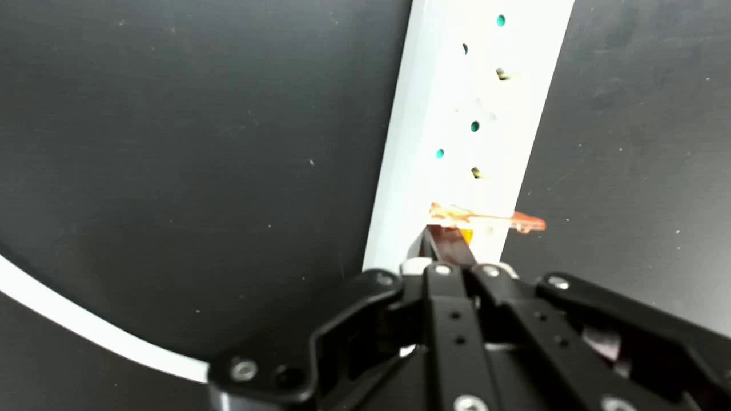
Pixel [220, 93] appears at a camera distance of 0.165 m.
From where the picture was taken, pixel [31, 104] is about 0.147 m away.
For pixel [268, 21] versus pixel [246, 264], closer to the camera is pixel [268, 21].
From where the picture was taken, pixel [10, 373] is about 0.174 m away.
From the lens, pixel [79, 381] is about 0.184 m away.
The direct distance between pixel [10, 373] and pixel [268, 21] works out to 0.179 m.
